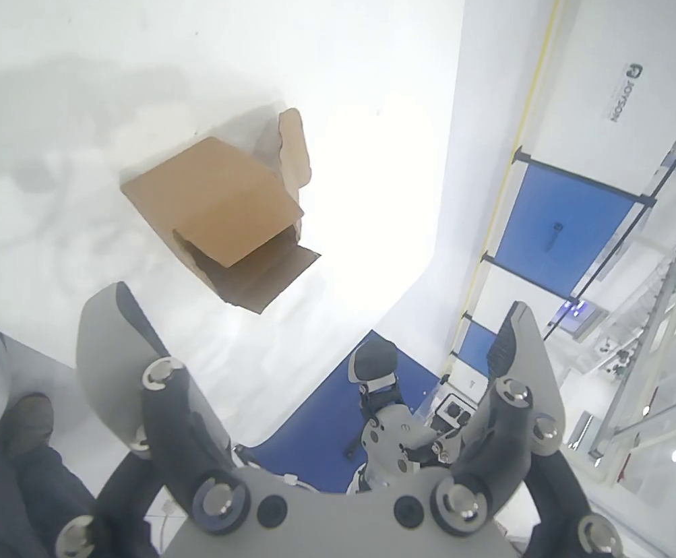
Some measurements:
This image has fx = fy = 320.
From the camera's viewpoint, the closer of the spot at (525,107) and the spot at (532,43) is the spot at (532,43).
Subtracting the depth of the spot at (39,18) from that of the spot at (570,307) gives 3.33 metres.
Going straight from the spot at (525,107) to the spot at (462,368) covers 4.19 metres.
